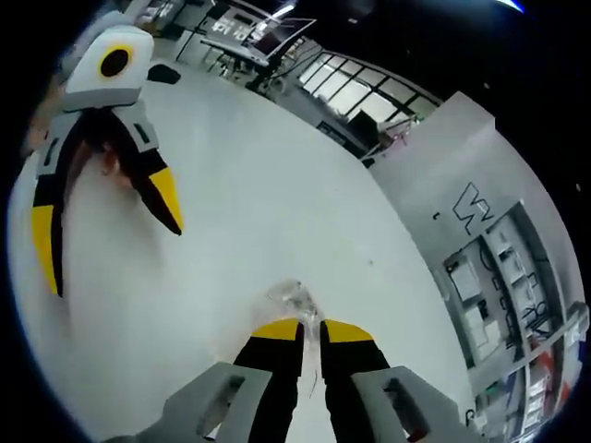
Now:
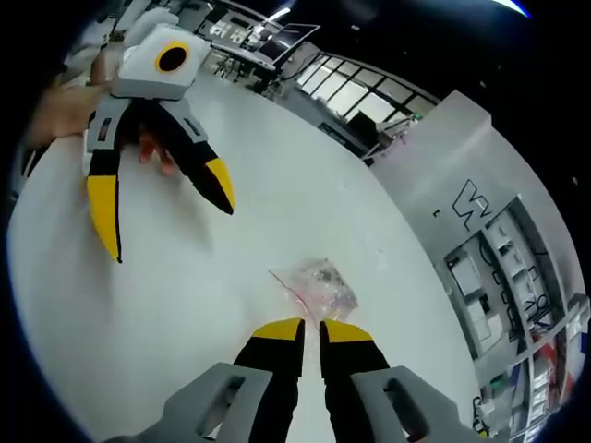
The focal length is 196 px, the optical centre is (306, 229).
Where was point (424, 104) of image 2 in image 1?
[426, 105]
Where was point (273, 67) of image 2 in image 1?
[266, 63]
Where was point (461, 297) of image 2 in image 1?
[459, 303]
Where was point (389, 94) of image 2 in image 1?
[391, 94]
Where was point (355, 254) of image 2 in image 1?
[342, 269]
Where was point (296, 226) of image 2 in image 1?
[273, 240]
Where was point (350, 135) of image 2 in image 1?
[350, 134]
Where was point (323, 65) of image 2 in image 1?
[326, 64]
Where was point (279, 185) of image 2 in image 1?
[258, 193]
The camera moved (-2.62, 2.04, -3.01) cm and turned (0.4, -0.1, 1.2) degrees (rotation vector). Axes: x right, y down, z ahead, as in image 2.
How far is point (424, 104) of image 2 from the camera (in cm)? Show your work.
Match in image 1: (426, 105)
Lens distortion: too large to triangulate
Depth ≈ 260.1 cm
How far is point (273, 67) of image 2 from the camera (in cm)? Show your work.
Match in image 1: (266, 63)
Lens distortion: too large to triangulate
Depth ≈ 50.7 cm
